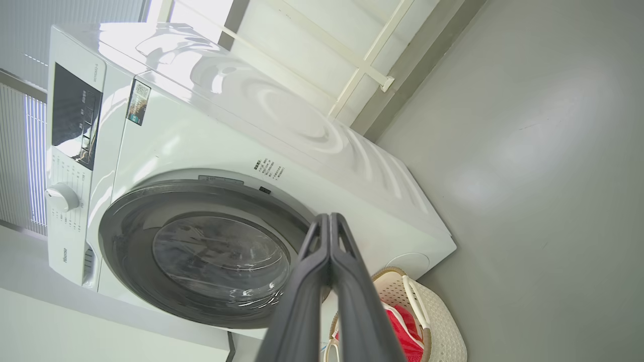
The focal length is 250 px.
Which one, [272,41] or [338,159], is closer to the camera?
[338,159]

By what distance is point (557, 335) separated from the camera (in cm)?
35.0

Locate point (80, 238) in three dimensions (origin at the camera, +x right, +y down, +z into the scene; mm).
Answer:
(-457, 116, 452)

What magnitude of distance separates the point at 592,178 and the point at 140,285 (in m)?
0.892

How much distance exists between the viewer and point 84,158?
37.2 centimetres

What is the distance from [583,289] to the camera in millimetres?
347

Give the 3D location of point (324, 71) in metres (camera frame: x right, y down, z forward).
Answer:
(0.014, -0.504, 1.166)

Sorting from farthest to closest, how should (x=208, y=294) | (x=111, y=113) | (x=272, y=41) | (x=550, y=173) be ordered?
(x=272, y=41) → (x=208, y=294) → (x=550, y=173) → (x=111, y=113)

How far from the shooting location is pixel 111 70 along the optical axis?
314mm

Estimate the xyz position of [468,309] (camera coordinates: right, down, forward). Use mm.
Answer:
(299, 269, 491)

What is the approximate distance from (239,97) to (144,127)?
0.166 metres

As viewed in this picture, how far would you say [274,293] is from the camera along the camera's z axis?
60.0 cm

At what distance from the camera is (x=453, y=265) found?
0.567 m

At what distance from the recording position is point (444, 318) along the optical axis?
41.2 cm

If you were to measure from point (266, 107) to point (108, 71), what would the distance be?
0.807 feet

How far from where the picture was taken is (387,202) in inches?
18.99

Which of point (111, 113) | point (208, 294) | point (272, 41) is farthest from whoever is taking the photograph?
point (272, 41)

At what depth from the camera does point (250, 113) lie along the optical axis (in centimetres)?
43.6

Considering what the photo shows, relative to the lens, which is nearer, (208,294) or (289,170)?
(289,170)

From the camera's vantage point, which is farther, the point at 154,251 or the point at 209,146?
the point at 154,251

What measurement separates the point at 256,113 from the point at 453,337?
50.8 centimetres

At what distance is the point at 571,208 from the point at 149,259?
2.603 ft

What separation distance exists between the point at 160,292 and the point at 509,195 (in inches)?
31.57
